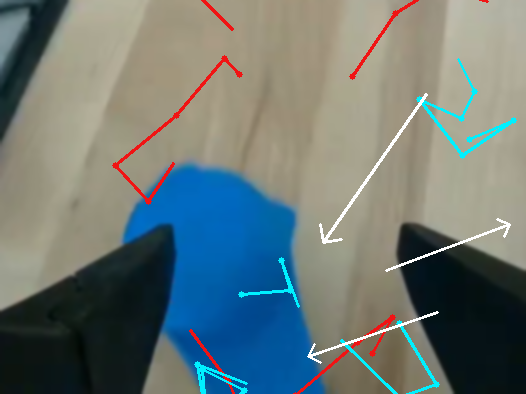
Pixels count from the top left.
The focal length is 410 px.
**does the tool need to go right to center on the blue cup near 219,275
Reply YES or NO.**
NO

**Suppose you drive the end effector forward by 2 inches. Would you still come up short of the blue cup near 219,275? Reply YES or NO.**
NO

